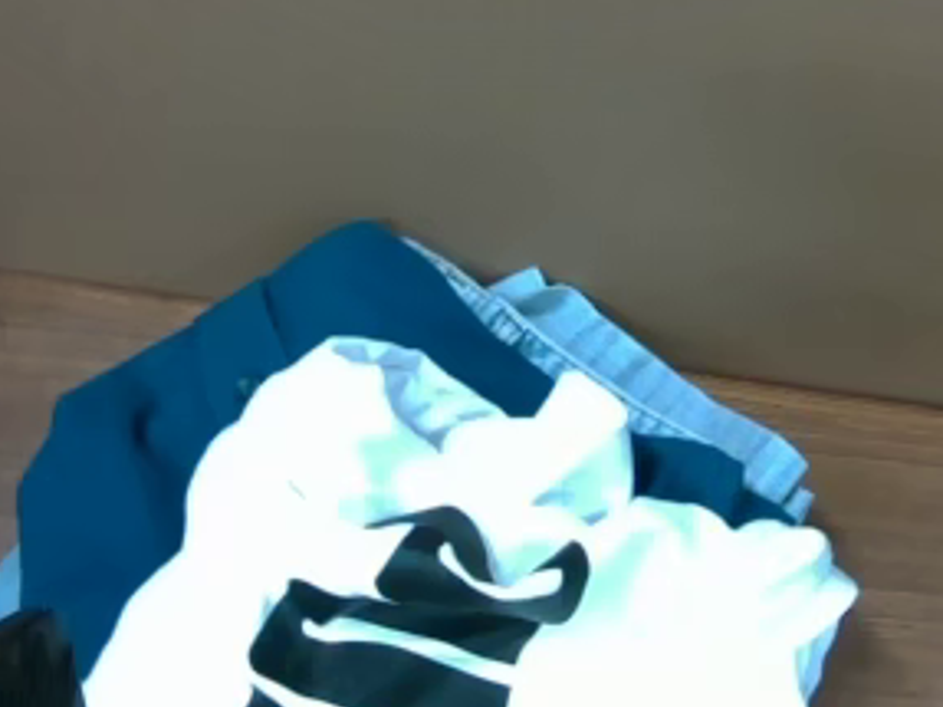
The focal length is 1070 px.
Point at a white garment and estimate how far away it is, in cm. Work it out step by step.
Position in the image: (494, 682)
Edge pixels: (129, 606), (846, 606)
Apparent size = 846 - 129 = 717 px
Physical size ≈ 23.9 cm
Depth = focal length · physical size / apparent size = 1070 · 23.9 / 717 = 35.7 cm
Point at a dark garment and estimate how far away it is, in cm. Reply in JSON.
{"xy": [356, 287], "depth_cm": 42.1}
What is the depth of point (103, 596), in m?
0.369
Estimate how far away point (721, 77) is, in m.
0.376
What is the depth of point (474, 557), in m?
0.313
